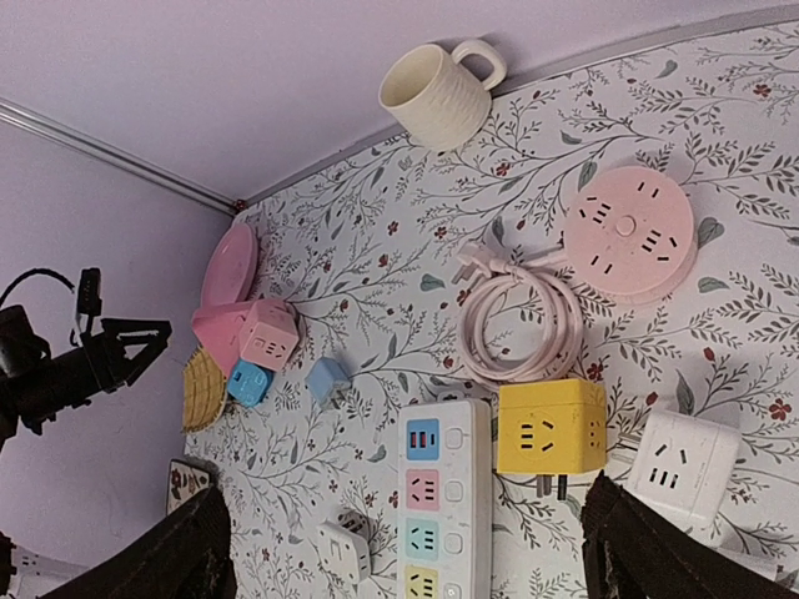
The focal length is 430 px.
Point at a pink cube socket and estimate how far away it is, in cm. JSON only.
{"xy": [267, 337], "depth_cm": 50.7}
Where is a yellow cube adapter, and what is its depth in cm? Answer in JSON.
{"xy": [553, 421], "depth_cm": 23.8}
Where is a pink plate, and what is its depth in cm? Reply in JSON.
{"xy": [231, 267], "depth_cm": 75.8}
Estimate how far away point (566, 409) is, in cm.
23.6
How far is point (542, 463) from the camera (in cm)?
23.5
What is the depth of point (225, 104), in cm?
55.8
